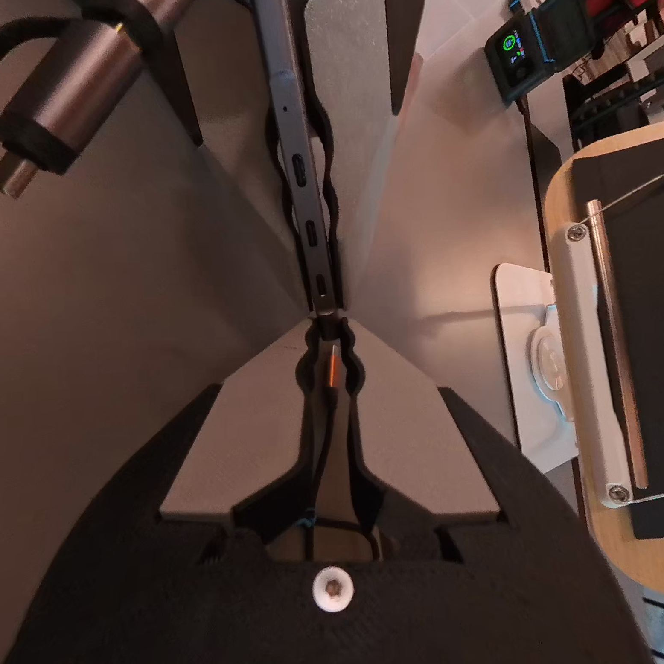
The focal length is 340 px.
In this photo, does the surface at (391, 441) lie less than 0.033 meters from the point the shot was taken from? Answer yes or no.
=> no
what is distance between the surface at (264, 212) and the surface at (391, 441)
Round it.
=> ~0.08 meters
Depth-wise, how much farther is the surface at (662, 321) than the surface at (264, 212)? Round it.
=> ~0.13 meters
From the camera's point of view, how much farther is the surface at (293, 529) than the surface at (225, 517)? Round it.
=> ~0.12 meters
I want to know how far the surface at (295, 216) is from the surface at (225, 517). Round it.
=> ~0.08 meters
